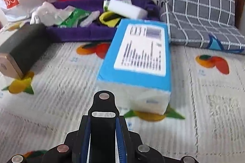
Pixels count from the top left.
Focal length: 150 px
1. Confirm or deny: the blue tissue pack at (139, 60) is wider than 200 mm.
no
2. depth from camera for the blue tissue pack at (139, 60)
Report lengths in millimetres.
about 184 mm
